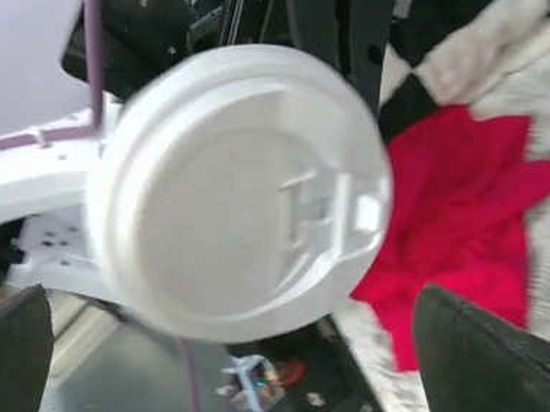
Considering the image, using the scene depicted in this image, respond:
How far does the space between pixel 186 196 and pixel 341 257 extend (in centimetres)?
5.3

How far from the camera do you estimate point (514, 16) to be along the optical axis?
2.060 feet

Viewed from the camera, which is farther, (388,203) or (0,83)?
(0,83)

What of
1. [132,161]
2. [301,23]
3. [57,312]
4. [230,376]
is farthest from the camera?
[57,312]

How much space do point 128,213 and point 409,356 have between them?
501mm

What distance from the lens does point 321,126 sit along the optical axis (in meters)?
0.169

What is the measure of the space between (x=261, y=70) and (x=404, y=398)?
513 mm

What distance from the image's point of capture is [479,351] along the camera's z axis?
109 millimetres

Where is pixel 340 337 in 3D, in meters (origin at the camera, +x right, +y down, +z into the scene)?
(0.070, 0.143, 0.689)

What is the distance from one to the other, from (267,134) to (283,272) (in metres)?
0.045

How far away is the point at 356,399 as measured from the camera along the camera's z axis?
0.638 metres

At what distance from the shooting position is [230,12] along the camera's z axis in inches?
10.20

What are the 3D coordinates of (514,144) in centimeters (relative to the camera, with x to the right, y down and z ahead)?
(23.9, -6.2, 64.4)

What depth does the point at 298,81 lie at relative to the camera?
0.543 ft

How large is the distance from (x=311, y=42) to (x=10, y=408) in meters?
0.171

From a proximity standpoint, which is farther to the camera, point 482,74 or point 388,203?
point 482,74

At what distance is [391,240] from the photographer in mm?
635

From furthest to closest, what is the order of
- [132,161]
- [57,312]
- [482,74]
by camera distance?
1. [57,312]
2. [482,74]
3. [132,161]

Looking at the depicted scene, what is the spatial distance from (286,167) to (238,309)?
0.047m

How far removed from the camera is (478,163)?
64.3 cm

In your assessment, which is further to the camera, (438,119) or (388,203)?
(438,119)

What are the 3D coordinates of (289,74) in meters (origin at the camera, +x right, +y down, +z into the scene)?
(0.004, -0.035, 0.167)

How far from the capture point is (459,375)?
0.389ft
